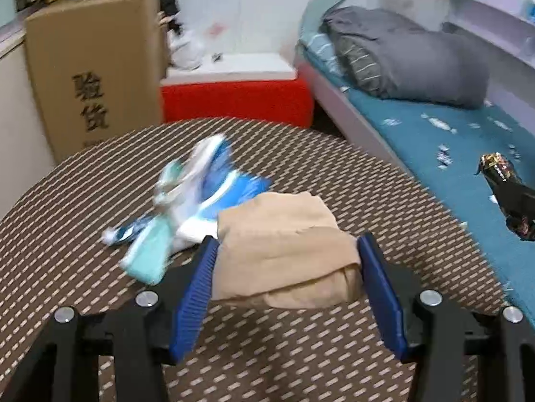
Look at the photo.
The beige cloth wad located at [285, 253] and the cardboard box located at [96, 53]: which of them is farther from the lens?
cardboard box
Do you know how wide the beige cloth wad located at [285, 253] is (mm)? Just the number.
52
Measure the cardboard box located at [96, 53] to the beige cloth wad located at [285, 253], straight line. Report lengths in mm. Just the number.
925
